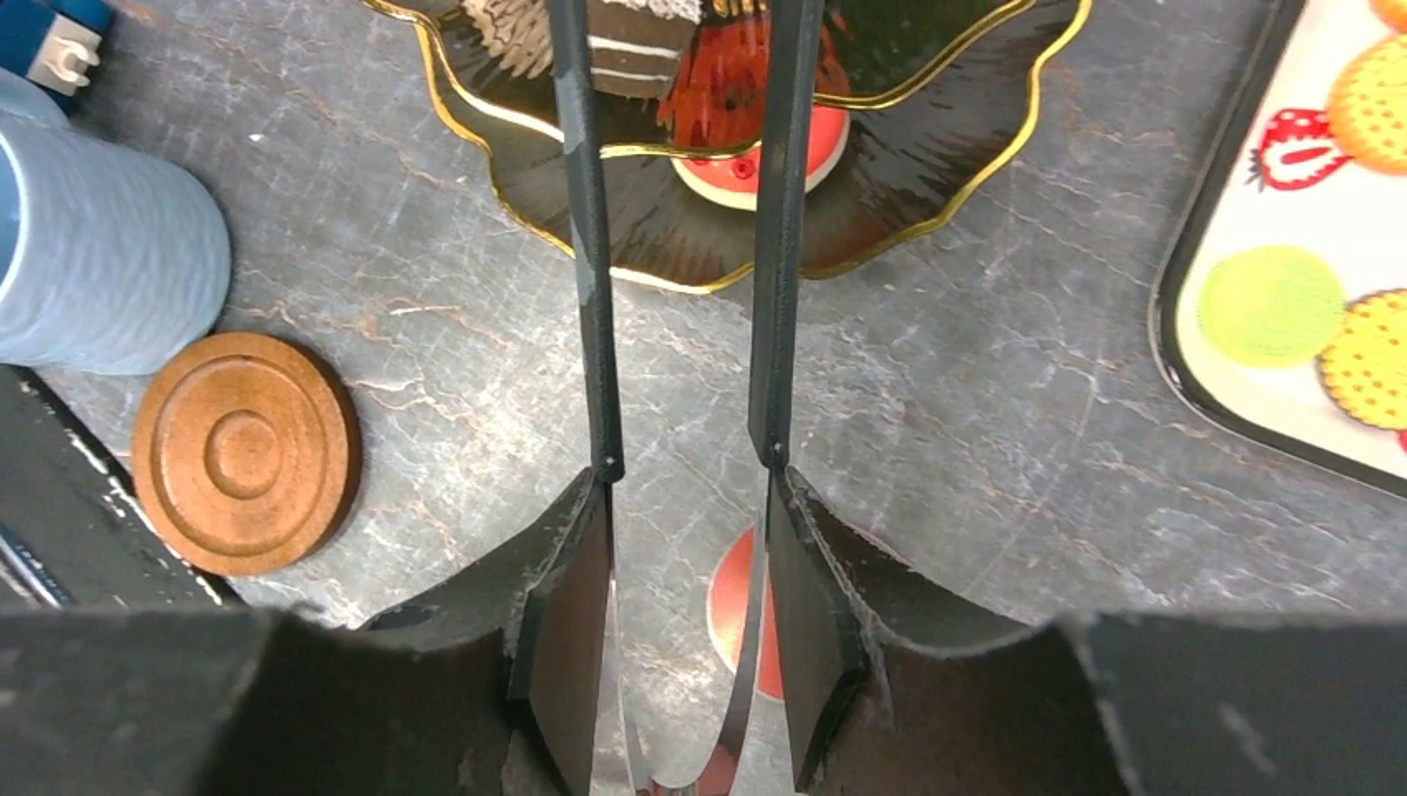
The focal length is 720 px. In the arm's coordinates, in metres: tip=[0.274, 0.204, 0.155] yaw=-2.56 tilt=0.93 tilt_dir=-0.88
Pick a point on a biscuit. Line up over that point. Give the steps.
Biscuit: pixel (1369, 87)
Spot straight below the gripper: (748, 454)
Error right in the picture ≈ 0.223 m
Error up in the picture ≈ 0.131 m
Picture right, in the arm's axes = (cos(yaw), sin(yaw)) = (cos(-2.56), sin(-2.56)) = (-0.836, -0.549)
Picture up, in the arm's axes = (-sin(yaw), cos(yaw)) = (0.549, -0.836)
Move = error right × picture right + error up × picture up = 0.223 × (-0.836, -0.549) + 0.131 × (0.549, -0.836) = (-0.115, -0.232) m
Goal = tip + move = (0.274, 0.204) + (-0.115, -0.232) = (0.159, -0.028) m
Length of the move = √((-0.115)² + (-0.232)²) = 0.259 m
Lined up before the move (within 0.02 m)? 0.259 ≥ 0.02, so no
